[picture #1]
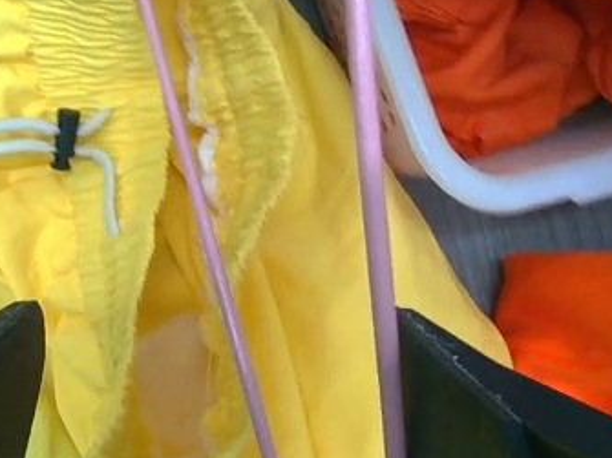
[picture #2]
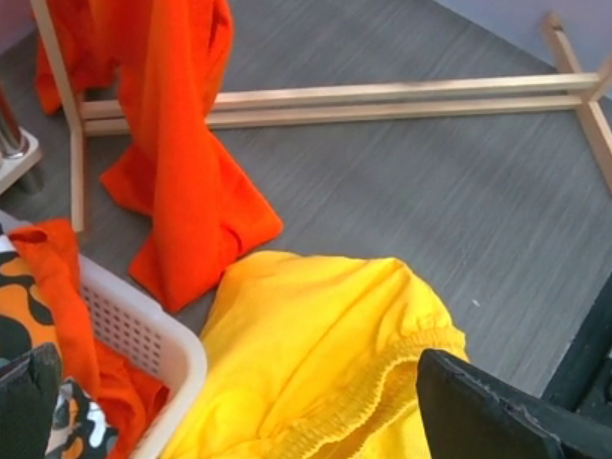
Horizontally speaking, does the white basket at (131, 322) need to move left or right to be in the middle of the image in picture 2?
Right
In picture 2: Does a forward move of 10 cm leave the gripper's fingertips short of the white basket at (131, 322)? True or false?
True
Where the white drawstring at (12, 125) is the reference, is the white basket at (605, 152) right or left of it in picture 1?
Right
